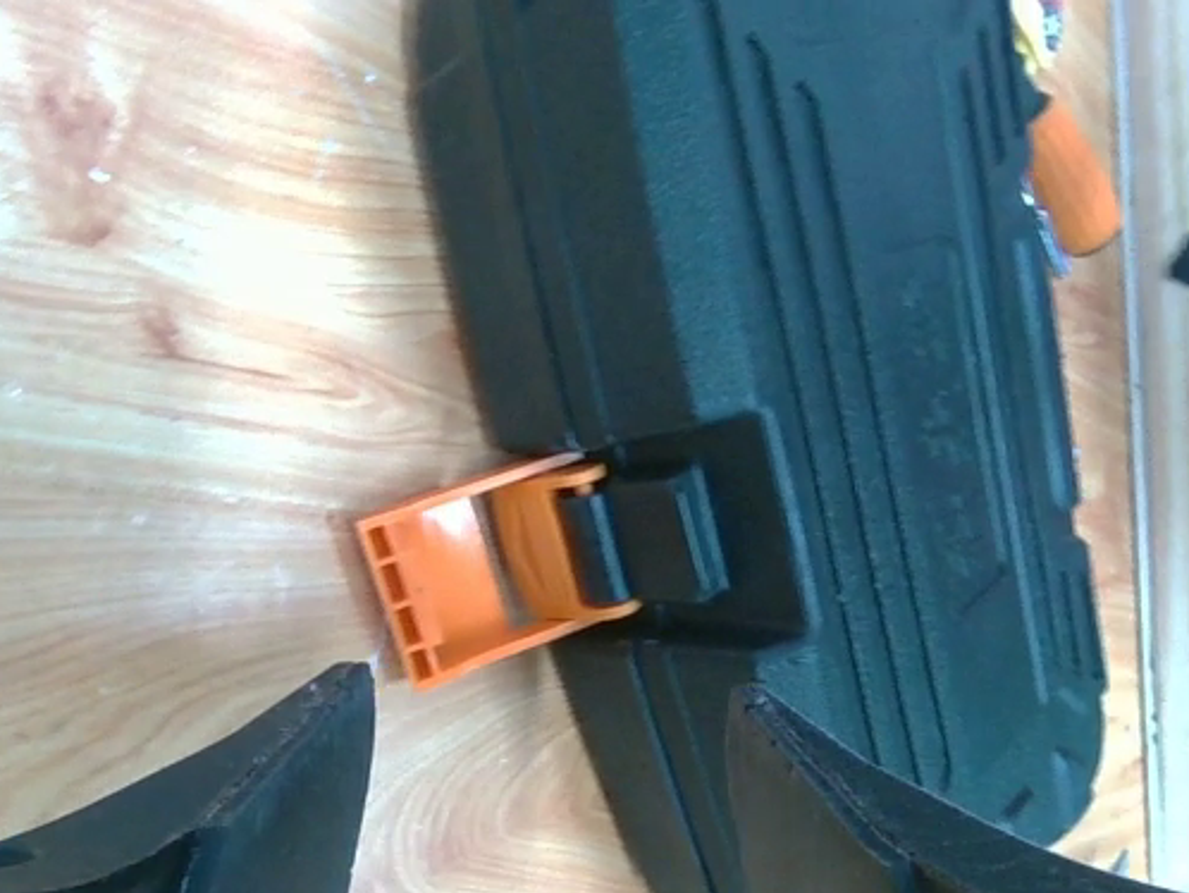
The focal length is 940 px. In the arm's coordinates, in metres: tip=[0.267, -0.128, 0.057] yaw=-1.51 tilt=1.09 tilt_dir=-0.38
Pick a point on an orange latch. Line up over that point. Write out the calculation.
Orange latch: at (471, 598)
Where the gripper would land: (412, 682)
Gap right in the image ≈ 0.014 m
Gap up in the image ≈ 0.016 m
Image right, in the arm's axes = (cos(yaw), sin(yaw)) = (cos(-1.51), sin(-1.51)) = (0.061, -0.998)
Image up, in the arm's axes = (-sin(yaw), cos(yaw)) = (0.998, 0.061)
Move = gap right × image right + gap up × image up = 0.014 × (0.061, -0.998) + 0.016 × (0.998, 0.061) = (0.017, -0.013) m
New position = tip + move = (0.267, -0.128) + (0.017, -0.013) = (0.284, -0.141) m
Length of the move = √(0.017² + (-0.013)²) = 0.021 m
Lined up already (within 0.02 m)? 0.021 ≥ 0.02, so no
